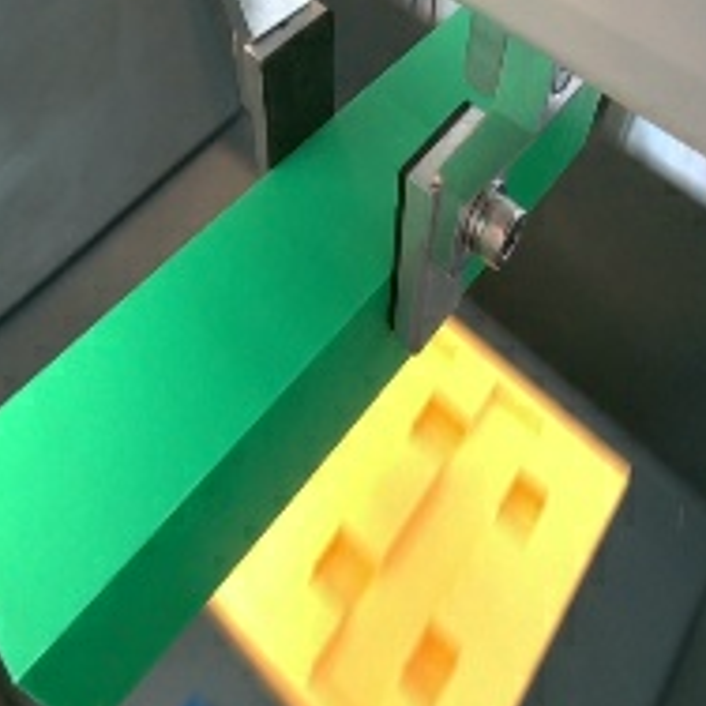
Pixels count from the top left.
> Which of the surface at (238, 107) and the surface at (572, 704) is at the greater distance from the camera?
surface at (238, 107)
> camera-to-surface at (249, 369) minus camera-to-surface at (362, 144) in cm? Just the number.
-3.9
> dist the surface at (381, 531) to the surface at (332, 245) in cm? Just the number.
24.5
